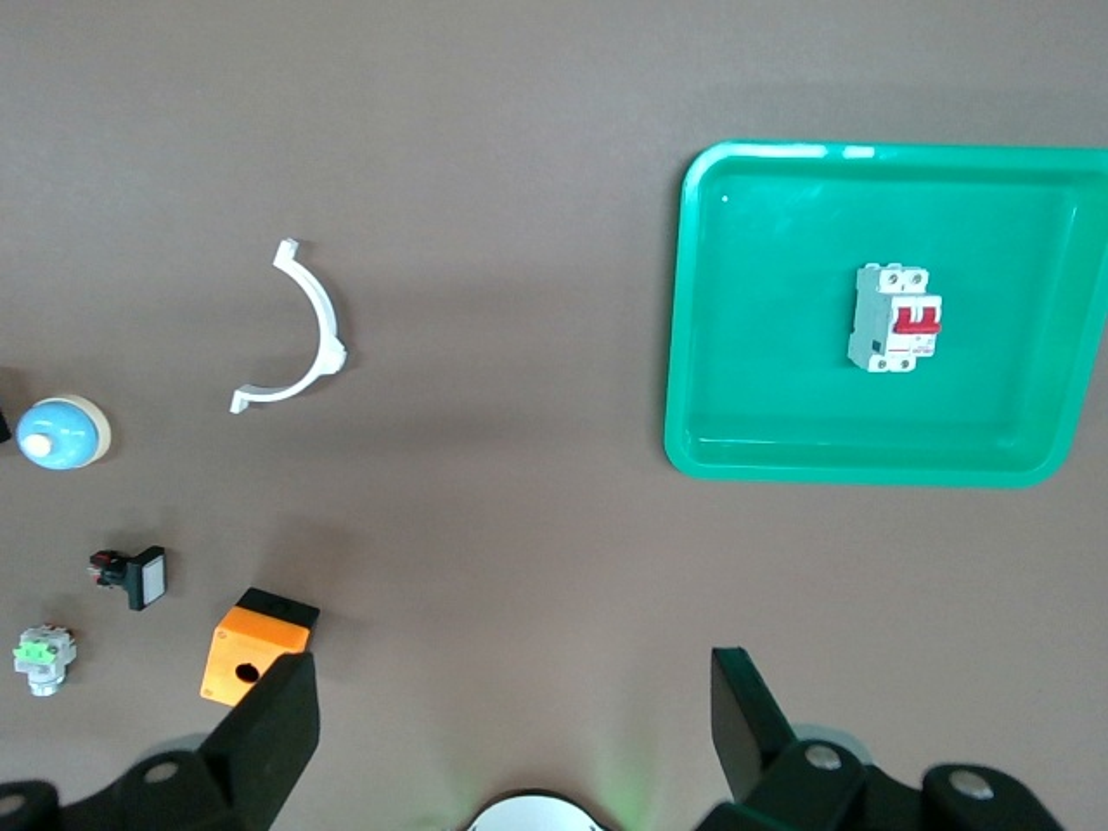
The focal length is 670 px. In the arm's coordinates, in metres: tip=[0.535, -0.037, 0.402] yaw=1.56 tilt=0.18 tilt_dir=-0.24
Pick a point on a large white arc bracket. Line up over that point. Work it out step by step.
Large white arc bracket: at (329, 362)
Spot straight below the gripper: (560, 347)
Offset right in the image ≈ -0.187 m
Offset up in the image ≈ -0.008 m
Image right, in the arm's axes = (cos(yaw), sin(yaw)) = (cos(1.56), sin(1.56)) = (0.011, 1.000)
Image up, in the arm's axes = (-sin(yaw), cos(yaw)) = (-1.000, 0.011)
Move = offset right × image right + offset up × image up = -0.187 × (0.011, 1.000) + (-0.008) × (-1.000, 0.011) = (0.006, -0.187) m
Goal = tip + move = (0.535, -0.037) + (0.006, -0.187) = (0.541, -0.224) m
Length of the move = √(0.006² + (-0.187)²) = 0.187 m
Lined up to begin with (within 0.02 m)? 0.187 ≥ 0.02, so no
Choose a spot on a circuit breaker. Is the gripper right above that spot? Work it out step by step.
Circuit breaker: at (897, 315)
Spot straight below the gripper: (560, 347)
Offset right in the image ≈ 0.242 m
Offset up in the image ≈ 0.035 m
Image right, in the arm's axes = (cos(yaw), sin(yaw)) = (cos(1.56), sin(1.56)) = (0.011, 1.000)
Image up, in the arm's axes = (-sin(yaw), cos(yaw)) = (-1.000, 0.011)
Move = offset right × image right + offset up × image up = 0.242 × (0.011, 1.000) + 0.035 × (-1.000, 0.011) = (-0.032, 0.242) m
Goal = tip + move = (0.535, -0.037) + (-0.032, 0.242) = (0.503, 0.205) m
Length of the move = √((-0.032)² + 0.242²) = 0.244 m
Lined up (within 0.02 m)? 0.244 ≥ 0.02, so no
